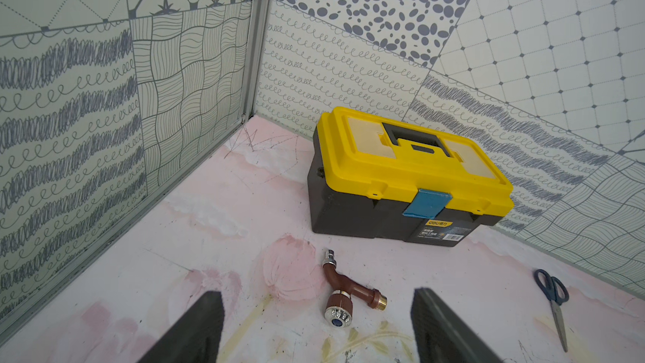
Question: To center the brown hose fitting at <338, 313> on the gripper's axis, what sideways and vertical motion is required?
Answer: 30 mm to the right and 252 mm down.

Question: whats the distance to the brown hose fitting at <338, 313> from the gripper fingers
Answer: 303 mm.

